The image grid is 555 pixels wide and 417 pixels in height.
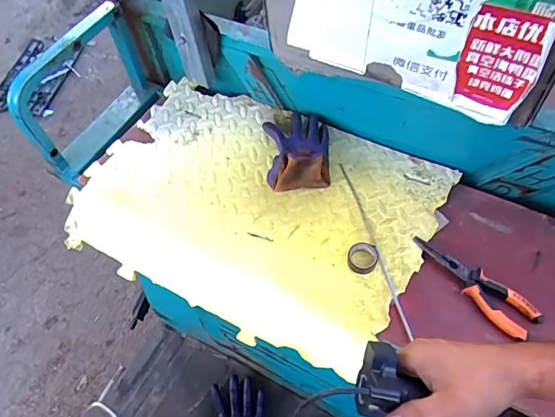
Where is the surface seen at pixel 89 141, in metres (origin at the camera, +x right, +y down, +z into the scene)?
(-0.374, -0.133, 0.886)

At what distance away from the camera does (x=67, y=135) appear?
185.6 centimetres

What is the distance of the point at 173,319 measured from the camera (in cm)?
100.2

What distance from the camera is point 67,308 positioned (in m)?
1.443

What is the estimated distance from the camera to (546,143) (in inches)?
24.41

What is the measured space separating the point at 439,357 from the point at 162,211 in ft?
1.677

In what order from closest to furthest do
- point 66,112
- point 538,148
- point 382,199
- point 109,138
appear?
point 538,148, point 382,199, point 109,138, point 66,112

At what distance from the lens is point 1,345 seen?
138.6cm

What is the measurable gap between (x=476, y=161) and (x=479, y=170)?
22 mm

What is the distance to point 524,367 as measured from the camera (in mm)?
383

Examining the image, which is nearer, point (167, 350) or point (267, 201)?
point (267, 201)

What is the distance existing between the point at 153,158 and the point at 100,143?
0.131m

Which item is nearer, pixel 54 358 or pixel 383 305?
pixel 383 305

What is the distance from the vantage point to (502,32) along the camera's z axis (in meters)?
0.513

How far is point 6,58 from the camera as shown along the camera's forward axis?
2.121 meters

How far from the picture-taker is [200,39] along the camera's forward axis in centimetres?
77.4

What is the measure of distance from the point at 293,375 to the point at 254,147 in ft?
1.491

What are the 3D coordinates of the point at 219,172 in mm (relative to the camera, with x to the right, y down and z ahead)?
(-103, -64, 791)

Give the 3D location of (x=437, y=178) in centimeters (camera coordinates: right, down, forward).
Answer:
(26.7, -5.1, 74.3)

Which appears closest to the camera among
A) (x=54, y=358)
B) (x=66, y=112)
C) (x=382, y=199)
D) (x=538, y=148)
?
(x=538, y=148)

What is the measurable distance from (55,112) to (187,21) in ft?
4.776

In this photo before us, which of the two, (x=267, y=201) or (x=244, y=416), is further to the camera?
(x=244, y=416)

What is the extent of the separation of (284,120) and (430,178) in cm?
28.1
